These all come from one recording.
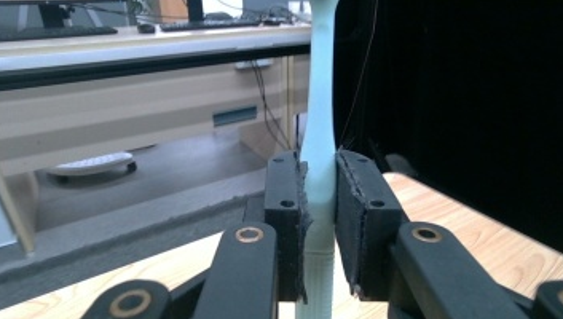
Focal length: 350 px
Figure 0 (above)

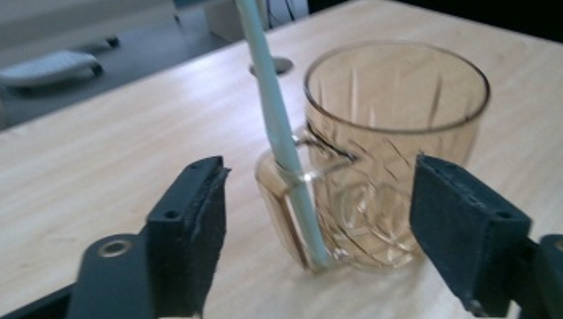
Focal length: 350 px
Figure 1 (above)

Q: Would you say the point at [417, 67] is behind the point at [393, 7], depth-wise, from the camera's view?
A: No.
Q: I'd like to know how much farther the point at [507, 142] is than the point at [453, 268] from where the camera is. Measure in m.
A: 0.18
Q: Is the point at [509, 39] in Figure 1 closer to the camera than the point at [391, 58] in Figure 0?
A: Yes.
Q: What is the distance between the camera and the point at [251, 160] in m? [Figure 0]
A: 2.04
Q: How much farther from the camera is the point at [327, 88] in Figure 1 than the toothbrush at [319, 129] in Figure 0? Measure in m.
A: 0.09
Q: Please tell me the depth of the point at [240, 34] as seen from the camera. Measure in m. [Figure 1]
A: 1.84
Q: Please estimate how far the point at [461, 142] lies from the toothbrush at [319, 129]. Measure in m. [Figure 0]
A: 1.39
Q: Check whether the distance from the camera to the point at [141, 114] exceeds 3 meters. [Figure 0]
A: No.
